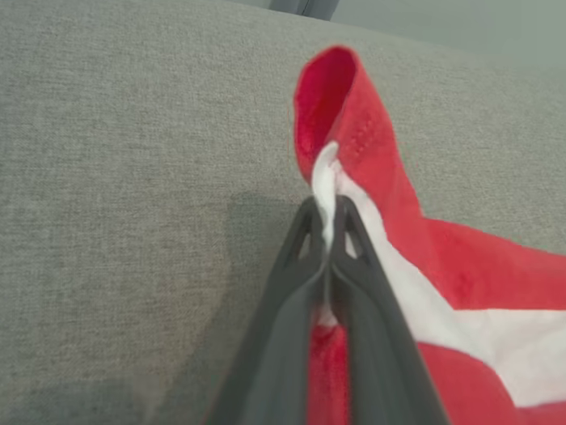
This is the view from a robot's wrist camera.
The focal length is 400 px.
the point at (70, 207) camera distance	14.3 cm
distance camera to the point at (133, 312)	13.7 cm
the point at (462, 275) depth value	17.0 cm
the point at (520, 138) depth from viewpoint	24.9 cm
the point at (462, 182) camera distance	21.0 cm
the point at (133, 312) to the point at (70, 207) straight line	4.3 cm
camera depth of the point at (170, 414)	13.0 cm
Euclidean distance the point at (40, 6) to the point at (462, 275)	22.1 cm
